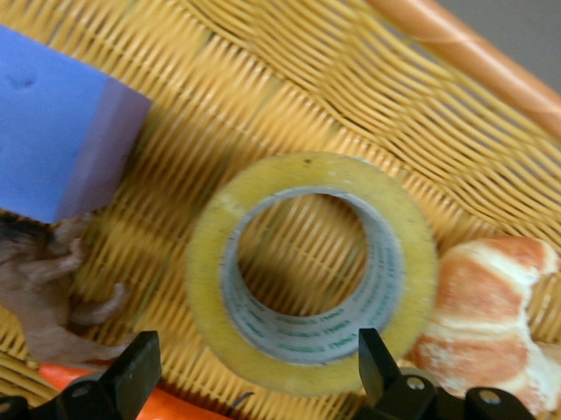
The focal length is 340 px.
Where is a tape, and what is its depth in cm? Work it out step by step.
Pixel: (304, 356)
Opposite edges: (187, 274), (436, 274)
Size in the image = 436 - 187 = 249 px
True size ≈ 11.0 cm
Distance = focal length * true size / size in the image = 340 * 11.0 / 249 = 15.0 cm
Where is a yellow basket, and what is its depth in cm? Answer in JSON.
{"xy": [387, 82], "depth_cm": 15.0}
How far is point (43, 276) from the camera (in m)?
0.165
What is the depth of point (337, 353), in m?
0.161
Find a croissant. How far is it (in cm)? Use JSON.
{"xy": [476, 343], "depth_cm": 16.0}
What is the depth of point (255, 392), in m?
0.205
